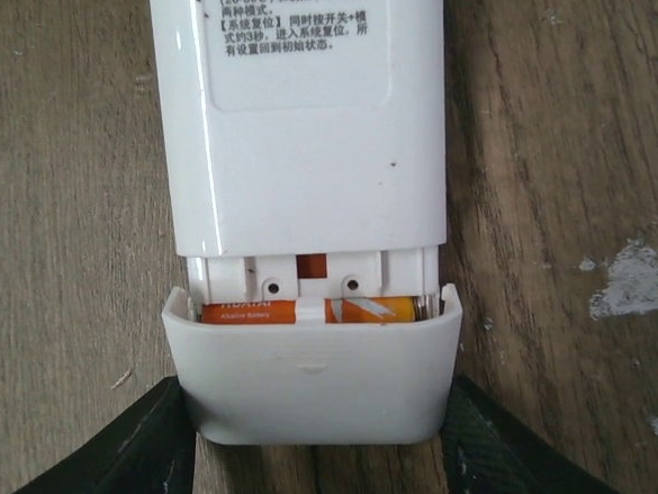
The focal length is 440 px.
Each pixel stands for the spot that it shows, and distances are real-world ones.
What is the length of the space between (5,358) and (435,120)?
0.117m

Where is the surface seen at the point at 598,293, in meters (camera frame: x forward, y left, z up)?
(0.101, -0.063, -0.011)

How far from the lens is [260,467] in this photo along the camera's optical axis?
103 millimetres

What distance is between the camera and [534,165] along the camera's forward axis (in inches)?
4.11

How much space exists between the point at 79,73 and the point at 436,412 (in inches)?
4.75

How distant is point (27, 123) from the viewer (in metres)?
0.114

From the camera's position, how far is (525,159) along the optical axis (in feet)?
0.343

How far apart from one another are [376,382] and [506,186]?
0.057 meters

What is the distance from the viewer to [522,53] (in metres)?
0.107

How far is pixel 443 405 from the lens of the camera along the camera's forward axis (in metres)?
0.089

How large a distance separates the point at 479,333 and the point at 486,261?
0.055ft

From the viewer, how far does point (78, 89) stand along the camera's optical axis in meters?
0.114

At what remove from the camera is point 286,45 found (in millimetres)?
75

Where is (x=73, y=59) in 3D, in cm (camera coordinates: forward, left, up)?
(11.5, 6.8, 5.0)

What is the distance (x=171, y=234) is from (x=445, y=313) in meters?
0.068

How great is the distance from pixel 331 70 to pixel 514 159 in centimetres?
5.4

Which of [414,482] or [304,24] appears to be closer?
[304,24]

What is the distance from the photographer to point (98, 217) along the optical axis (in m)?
0.111

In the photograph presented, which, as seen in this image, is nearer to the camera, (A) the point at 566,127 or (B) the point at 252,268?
(B) the point at 252,268

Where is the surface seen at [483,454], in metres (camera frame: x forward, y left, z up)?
(0.071, -0.025, -0.034)

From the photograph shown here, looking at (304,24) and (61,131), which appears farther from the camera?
(61,131)
